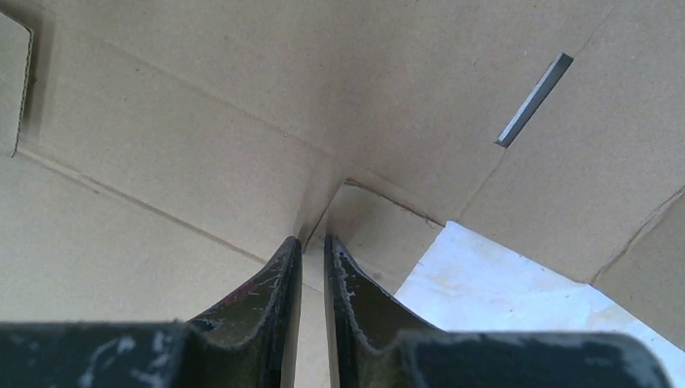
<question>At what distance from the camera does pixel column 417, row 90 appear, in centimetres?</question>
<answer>About 12.5 centimetres.</answer>
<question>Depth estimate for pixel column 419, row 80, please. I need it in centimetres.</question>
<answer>The depth is 12.4 centimetres.</answer>
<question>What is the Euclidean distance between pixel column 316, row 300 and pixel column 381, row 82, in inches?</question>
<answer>They're about 3.4 inches apart.</answer>
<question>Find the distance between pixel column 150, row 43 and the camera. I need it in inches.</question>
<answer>Roughly 4.9 inches.</answer>
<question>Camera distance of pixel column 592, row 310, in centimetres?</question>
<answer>Roughly 15.4 centimetres.</answer>
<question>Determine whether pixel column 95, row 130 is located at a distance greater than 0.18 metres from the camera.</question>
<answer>No</answer>
